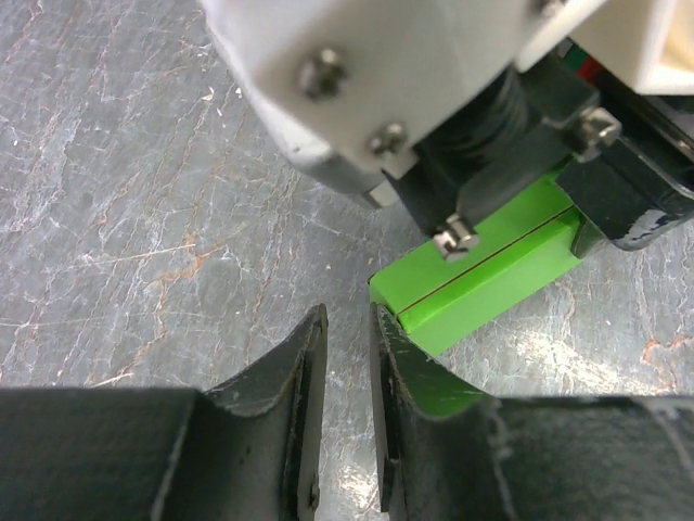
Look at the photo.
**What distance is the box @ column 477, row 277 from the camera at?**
about 14.9 centimetres

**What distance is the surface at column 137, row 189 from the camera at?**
about 30.0 centimetres

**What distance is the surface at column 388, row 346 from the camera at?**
about 10.5 centimetres

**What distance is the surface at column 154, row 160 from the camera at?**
about 30.6 centimetres

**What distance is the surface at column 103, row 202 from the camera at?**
about 30.1 centimetres

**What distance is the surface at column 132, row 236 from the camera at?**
about 29.0 centimetres

